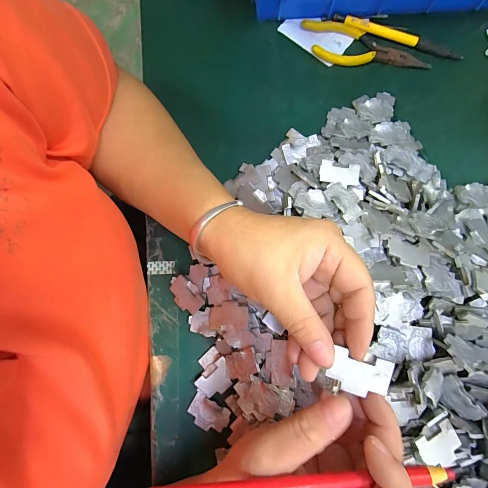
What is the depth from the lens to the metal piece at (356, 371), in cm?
17.4
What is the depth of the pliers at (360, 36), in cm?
32.0
